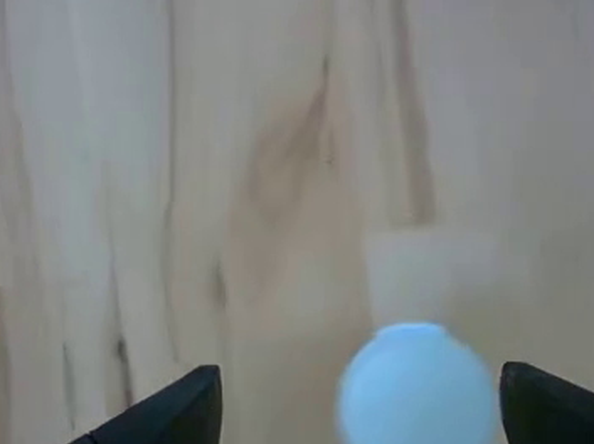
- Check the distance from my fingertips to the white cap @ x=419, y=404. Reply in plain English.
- Straight-line range from the fingertips to the white cap @ x=419, y=404: 0.02 meters.
